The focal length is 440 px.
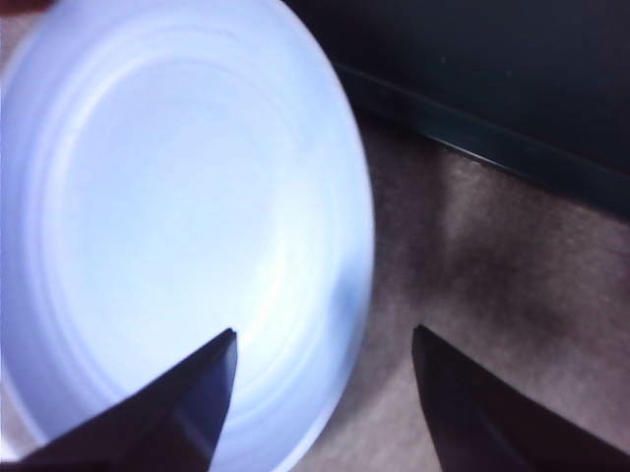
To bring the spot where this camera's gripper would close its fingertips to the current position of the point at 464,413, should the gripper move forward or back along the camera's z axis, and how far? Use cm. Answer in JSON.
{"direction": "back", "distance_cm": 3.8}

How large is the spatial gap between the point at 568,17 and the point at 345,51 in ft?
0.218

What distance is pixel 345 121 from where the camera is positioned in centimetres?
12.2

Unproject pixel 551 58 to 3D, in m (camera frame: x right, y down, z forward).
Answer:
(0.063, -0.049, 0.123)

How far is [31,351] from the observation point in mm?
191

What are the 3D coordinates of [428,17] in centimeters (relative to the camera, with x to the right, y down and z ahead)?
(3.3, -6.8, 13.8)

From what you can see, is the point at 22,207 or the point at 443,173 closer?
the point at 443,173

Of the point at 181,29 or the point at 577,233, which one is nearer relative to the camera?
the point at 577,233

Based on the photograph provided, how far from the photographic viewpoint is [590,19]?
119 mm

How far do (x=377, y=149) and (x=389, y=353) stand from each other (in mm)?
67

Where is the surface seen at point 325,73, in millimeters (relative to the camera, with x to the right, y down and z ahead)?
(1, -45, 124)

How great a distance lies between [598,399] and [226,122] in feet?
0.488

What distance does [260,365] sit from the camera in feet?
0.533

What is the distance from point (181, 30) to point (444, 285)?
13.6 cm

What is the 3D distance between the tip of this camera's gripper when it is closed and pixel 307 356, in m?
0.030

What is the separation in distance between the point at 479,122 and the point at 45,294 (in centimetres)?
19.5

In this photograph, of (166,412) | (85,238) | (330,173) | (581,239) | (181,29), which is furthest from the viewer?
(85,238)

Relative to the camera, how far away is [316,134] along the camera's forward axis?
146mm

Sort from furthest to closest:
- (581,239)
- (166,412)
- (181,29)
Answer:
(181,29)
(581,239)
(166,412)

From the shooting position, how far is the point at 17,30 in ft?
0.784

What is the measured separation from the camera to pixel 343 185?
13.8 centimetres

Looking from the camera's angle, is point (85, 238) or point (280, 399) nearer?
point (280, 399)

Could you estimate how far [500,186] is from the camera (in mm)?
130

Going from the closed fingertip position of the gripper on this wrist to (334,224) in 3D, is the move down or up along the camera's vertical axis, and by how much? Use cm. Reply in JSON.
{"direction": "up", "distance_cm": 3.3}

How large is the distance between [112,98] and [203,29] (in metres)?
0.056

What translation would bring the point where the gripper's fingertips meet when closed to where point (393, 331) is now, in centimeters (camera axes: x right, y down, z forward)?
(2.2, 0.2, 2.0)

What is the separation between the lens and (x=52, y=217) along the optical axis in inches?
8.12
